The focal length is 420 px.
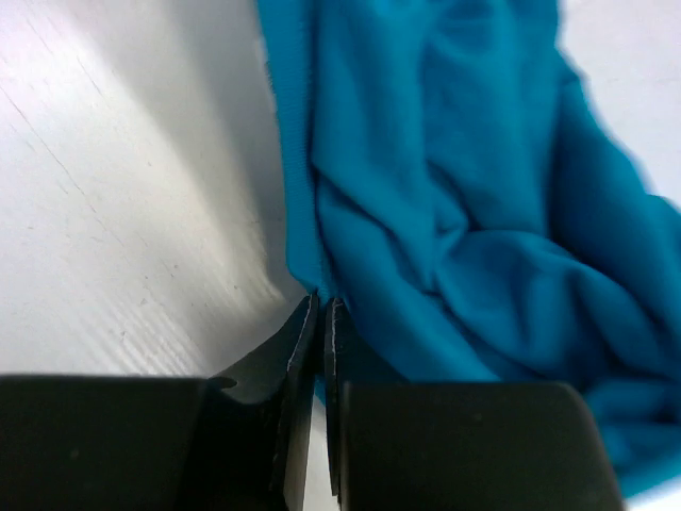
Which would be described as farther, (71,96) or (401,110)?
(71,96)

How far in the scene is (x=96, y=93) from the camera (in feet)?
0.543

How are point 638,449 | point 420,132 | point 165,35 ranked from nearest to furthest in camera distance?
point 638,449
point 420,132
point 165,35

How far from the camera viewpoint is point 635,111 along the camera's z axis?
9.26 inches

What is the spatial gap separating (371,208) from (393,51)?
53 mm

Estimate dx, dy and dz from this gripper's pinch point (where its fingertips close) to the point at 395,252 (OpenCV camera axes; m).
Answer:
(0.026, -0.020, 0.000)

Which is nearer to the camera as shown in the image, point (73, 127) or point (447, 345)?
point (447, 345)

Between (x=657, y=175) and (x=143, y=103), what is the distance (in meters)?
0.270

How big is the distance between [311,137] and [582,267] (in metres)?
0.104

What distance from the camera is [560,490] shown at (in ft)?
0.102

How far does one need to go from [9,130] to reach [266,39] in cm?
10.5

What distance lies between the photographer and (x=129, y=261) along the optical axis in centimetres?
16.4

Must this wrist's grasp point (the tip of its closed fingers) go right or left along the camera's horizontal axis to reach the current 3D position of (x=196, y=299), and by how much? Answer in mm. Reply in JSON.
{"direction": "left", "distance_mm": 52}

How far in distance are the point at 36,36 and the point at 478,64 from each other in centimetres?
17.0

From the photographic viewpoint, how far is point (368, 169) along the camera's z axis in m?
0.146

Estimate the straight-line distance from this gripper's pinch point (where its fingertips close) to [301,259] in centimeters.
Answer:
2.2

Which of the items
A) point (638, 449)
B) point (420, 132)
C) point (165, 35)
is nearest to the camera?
point (638, 449)

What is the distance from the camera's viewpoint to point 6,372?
0.490ft

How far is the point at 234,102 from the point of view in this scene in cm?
17.9

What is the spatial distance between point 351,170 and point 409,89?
3.4 centimetres

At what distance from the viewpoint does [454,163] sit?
15.4 cm

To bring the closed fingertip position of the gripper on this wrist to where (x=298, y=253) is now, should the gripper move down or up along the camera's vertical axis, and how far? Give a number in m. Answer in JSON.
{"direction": "up", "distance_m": 0.020}

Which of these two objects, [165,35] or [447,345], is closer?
[447,345]

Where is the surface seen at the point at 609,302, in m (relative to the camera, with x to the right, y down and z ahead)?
(0.085, 0.013, 0.131)

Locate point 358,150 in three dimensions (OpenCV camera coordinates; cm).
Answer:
(0.6, -3.9, 14.6)

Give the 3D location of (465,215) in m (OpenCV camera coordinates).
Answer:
(0.048, -0.018, 0.160)

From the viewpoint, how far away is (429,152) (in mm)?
156
